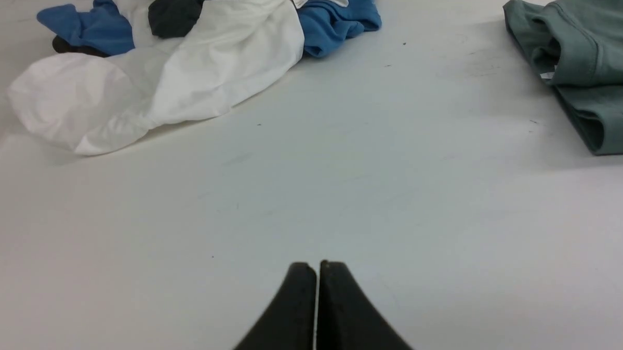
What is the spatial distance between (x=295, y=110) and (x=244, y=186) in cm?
10.4

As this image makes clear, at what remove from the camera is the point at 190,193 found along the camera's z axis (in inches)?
13.94

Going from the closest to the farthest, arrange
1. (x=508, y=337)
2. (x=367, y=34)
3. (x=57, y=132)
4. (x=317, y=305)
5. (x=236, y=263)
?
1. (x=317, y=305)
2. (x=508, y=337)
3. (x=236, y=263)
4. (x=57, y=132)
5. (x=367, y=34)

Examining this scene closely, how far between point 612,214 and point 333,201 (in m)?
0.169

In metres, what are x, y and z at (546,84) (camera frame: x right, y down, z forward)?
(0.194, -0.075, 0.391)

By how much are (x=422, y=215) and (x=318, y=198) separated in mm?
73

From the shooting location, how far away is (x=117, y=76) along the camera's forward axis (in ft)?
1.631

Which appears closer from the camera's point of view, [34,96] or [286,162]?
[286,162]

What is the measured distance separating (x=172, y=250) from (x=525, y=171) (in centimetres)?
24.2

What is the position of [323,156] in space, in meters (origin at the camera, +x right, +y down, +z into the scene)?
(0.010, -0.014, 0.364)

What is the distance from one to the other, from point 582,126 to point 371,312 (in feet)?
1.019

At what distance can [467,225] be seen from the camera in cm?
28.9

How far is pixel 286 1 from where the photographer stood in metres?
0.486

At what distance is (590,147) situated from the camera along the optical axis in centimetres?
32.1

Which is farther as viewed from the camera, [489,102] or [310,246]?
[489,102]

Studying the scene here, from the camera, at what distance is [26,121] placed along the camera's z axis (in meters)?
0.456

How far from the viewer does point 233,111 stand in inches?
17.25

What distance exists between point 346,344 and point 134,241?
10.96 inches

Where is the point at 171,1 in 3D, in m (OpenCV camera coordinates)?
(-0.152, -0.190, 0.514)

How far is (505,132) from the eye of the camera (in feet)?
1.156

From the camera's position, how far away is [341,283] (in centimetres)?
10.2

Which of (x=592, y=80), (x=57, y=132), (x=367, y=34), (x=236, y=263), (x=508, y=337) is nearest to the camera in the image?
(x=508, y=337)

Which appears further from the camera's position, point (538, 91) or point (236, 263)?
point (538, 91)
